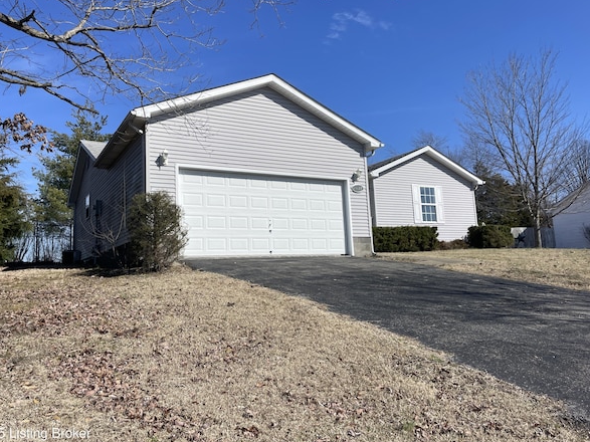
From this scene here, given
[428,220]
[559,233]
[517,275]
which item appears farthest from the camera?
[559,233]

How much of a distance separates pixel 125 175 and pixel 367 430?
11292 millimetres

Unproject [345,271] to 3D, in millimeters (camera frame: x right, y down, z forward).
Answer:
(1044, 1054, 9790)

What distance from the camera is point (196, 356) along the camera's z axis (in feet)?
14.9

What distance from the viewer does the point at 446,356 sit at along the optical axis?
465 centimetres

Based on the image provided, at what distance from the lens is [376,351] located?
474cm

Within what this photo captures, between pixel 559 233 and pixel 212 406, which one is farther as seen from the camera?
pixel 559 233

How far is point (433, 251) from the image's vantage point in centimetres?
1706

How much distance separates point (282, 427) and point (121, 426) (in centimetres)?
111

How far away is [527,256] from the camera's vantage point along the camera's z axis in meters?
13.3

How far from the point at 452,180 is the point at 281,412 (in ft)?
62.4

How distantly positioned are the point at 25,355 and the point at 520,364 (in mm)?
4686

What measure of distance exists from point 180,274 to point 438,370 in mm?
5775

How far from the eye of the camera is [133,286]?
25.4 ft

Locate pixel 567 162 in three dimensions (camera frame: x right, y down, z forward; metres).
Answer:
(12.12, -2.62, 21.09)

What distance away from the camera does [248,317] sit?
229 inches

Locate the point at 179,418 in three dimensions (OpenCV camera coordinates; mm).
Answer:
(-830, 1416, 3369)

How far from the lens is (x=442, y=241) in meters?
19.6

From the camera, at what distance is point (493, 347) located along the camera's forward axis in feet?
16.1

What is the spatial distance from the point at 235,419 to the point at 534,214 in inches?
822

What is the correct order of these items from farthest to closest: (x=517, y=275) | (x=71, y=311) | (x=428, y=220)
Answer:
(x=428, y=220) > (x=517, y=275) > (x=71, y=311)

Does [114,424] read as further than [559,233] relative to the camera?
No

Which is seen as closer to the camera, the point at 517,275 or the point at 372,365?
the point at 372,365
